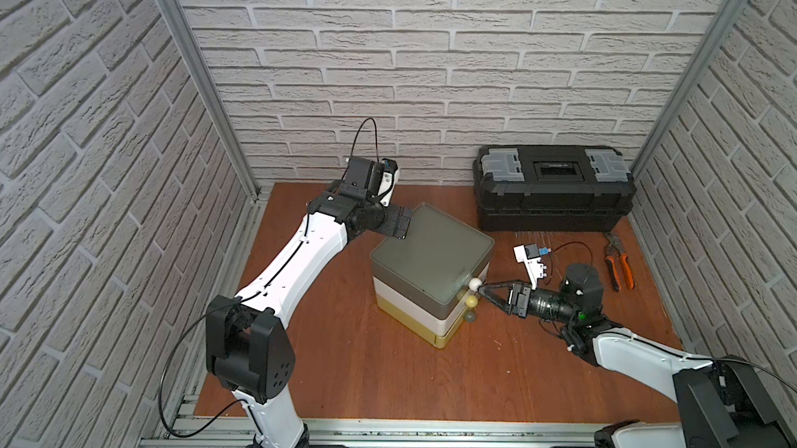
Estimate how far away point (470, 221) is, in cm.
115.3
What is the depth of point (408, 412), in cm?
82.4
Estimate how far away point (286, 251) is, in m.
0.540
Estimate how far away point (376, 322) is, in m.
0.952
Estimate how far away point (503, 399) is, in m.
0.842
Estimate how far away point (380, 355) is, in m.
0.902
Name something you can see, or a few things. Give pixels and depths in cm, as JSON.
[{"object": "black plastic toolbox", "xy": [581, 169], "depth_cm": 104.3}]
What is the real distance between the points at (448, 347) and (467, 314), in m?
0.090
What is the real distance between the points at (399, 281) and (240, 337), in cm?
33.4
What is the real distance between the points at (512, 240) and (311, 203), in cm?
67.3
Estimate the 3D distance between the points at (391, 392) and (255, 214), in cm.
69.2
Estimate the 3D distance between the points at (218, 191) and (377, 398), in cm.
70.1
